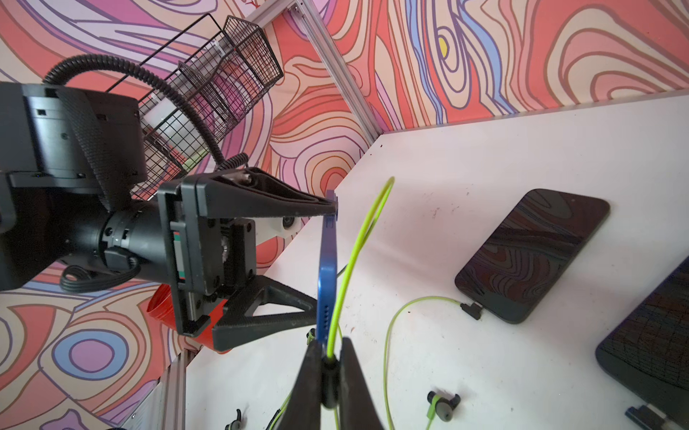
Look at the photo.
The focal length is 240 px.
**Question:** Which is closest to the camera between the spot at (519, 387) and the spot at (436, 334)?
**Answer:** the spot at (519, 387)

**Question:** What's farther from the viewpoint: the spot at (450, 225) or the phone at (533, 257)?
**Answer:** the spot at (450, 225)

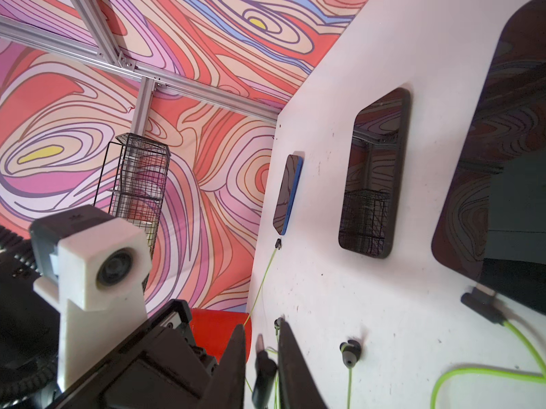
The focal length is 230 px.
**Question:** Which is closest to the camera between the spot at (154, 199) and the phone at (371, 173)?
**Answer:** the phone at (371, 173)

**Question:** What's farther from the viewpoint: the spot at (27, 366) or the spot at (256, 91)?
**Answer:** the spot at (256, 91)

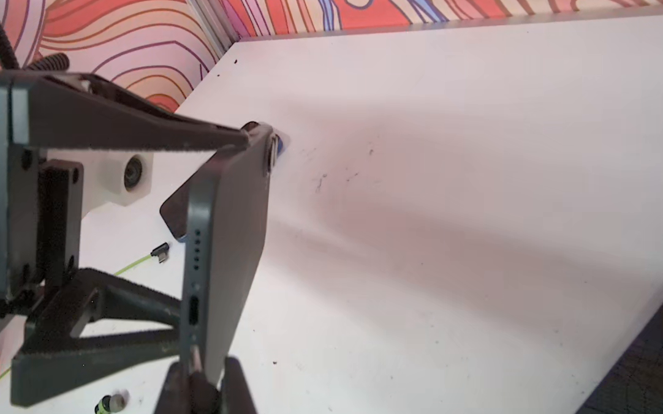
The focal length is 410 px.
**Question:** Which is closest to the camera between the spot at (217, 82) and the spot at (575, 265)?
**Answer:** the spot at (575, 265)

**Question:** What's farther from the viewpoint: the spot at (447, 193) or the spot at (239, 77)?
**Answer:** the spot at (239, 77)

